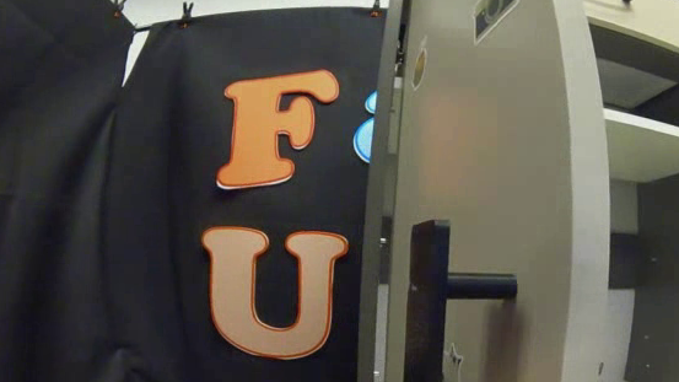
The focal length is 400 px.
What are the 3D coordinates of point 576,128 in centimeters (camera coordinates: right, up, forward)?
(6.6, 2.3, 9.7)

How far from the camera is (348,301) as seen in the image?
2.545 feet

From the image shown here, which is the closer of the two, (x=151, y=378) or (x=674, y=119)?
(x=674, y=119)

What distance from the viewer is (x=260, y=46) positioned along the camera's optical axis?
94.6cm

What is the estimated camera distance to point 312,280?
78.6 centimetres

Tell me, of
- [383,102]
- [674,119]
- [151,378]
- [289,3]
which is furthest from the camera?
[289,3]

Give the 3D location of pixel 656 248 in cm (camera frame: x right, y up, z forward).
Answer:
(50.3, -9.1, 47.3)

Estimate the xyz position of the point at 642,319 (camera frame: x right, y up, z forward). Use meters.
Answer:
(0.492, -0.231, 0.468)

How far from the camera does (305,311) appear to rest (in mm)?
775

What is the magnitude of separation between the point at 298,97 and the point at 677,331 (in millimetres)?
907

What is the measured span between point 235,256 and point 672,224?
0.827m

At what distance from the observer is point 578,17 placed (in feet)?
0.339

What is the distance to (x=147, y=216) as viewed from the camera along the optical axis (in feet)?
2.821

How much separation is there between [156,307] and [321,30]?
0.857 m

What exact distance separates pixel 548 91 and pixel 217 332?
33.62 inches

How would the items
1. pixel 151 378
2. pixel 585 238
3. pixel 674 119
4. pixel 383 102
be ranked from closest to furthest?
pixel 585 238
pixel 383 102
pixel 674 119
pixel 151 378

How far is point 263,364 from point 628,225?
79.5 cm

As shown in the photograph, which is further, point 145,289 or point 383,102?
point 145,289

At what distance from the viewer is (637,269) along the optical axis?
513 mm

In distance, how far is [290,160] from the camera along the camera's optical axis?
860 mm

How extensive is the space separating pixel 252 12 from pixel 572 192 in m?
1.105

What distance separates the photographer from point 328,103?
0.881 m

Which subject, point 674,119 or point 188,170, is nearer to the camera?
point 674,119
